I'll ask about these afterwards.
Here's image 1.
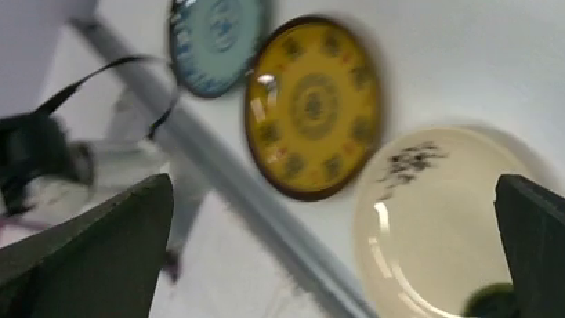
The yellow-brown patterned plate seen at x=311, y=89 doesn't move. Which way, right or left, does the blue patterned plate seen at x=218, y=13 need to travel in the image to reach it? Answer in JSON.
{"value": "right"}
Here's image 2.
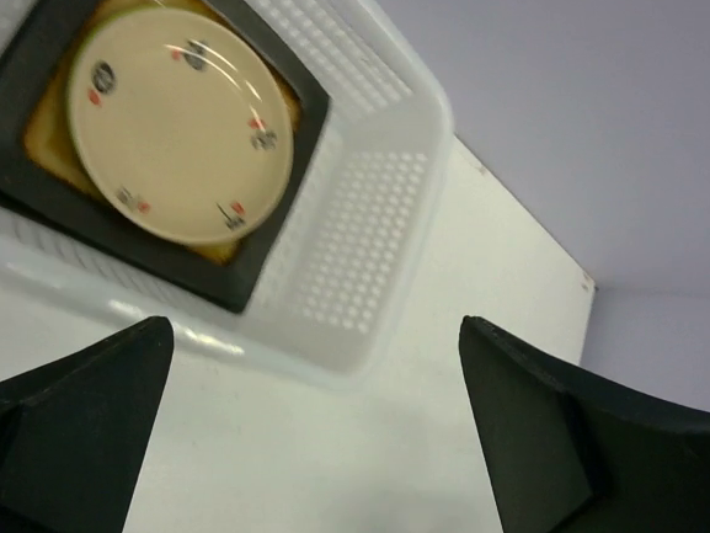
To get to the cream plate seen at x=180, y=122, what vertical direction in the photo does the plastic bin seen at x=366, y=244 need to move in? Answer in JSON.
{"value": "up"}
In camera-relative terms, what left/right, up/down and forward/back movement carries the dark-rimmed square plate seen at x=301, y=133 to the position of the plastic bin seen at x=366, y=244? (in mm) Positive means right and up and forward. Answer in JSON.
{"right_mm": 54, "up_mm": -87, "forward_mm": 20}
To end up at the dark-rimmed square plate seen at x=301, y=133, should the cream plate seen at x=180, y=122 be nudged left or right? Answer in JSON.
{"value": "right"}
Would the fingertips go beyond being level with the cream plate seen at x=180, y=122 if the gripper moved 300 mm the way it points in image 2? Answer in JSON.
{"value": true}
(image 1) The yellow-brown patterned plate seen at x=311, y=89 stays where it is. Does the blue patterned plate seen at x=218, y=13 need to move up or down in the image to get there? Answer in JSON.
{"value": "down"}
